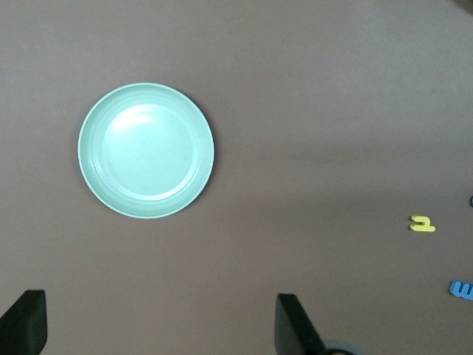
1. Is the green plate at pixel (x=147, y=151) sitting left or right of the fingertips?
Left for the green plate at pixel (x=147, y=151).
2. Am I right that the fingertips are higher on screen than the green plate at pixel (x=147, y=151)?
No.
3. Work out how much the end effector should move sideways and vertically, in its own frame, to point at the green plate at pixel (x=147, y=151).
You'd move 0.051 metres left and 0.045 metres up.
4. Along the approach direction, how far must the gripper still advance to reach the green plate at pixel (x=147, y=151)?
The green plate at pixel (x=147, y=151): 0.431 metres.
